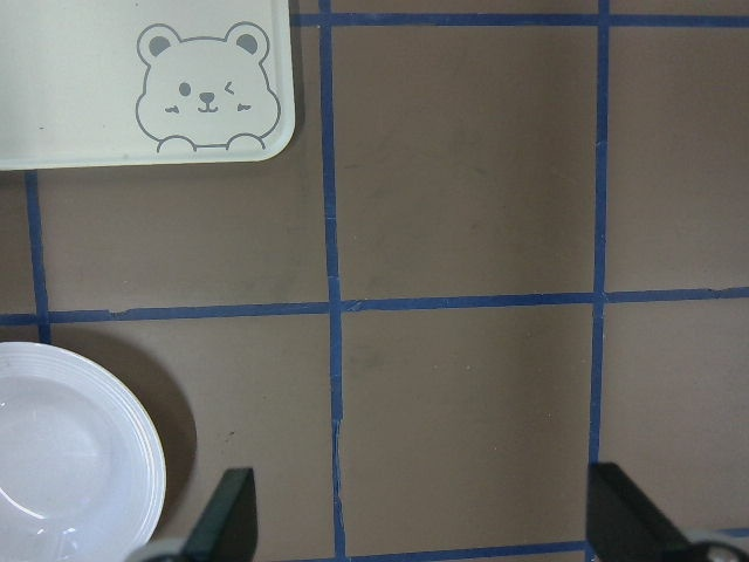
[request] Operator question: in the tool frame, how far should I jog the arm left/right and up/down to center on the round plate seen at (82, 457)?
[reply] Left 268mm, then down 129mm.
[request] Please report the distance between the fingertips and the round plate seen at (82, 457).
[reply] 421mm.
